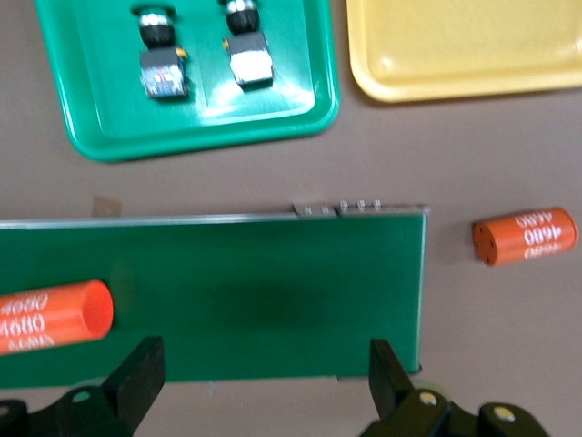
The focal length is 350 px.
<question>what is distance of the surface at column 546, row 360 to the camera
I need it in cm.</question>
<answer>40.3cm.</answer>
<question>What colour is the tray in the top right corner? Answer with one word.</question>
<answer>Yellow</answer>
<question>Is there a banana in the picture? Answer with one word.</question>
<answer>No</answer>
<question>Find the distance between the green tray located at column 201, row 127 and the camera. I need it in cm.</question>
<answer>34.3cm.</answer>
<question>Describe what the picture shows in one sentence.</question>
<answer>Two trays, a flat panel and two cylinders with white lettering sit on a plain surface, with two small devices in one tray and black gripper fingers at the bottom.</answer>
<question>If I'm looking through this camera, how far away is the surface at column 106, row 199? I need it in cm.</question>
<answer>35.5cm.</answer>
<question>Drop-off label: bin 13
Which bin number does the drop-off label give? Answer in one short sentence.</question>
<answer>The label gives bin 13.</answer>
